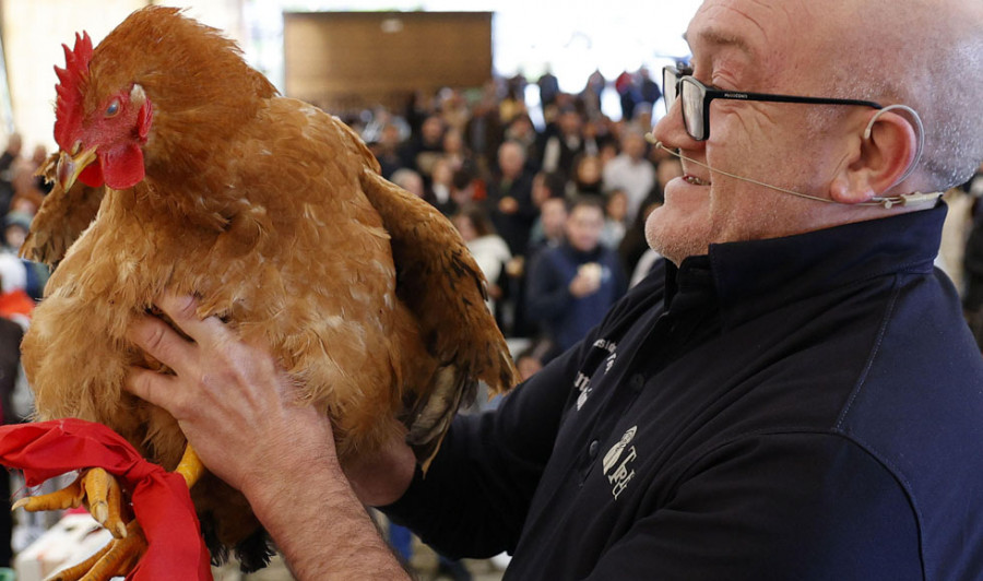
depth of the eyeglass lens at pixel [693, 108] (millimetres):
790
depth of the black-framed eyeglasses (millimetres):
777
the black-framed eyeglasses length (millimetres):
129
